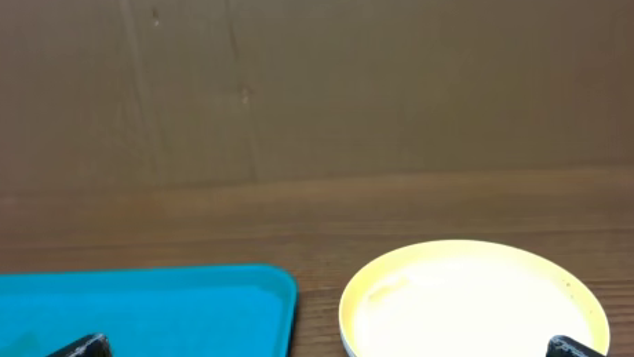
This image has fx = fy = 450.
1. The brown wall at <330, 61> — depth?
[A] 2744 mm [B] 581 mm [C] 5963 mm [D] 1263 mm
[B]
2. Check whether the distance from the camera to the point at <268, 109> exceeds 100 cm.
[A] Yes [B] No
[B]
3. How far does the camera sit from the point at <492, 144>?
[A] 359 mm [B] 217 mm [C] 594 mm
[C]
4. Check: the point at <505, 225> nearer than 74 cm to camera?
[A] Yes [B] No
[A]
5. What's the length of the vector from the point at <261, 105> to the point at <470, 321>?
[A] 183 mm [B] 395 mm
[B]
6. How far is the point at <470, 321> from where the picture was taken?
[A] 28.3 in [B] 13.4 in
[B]
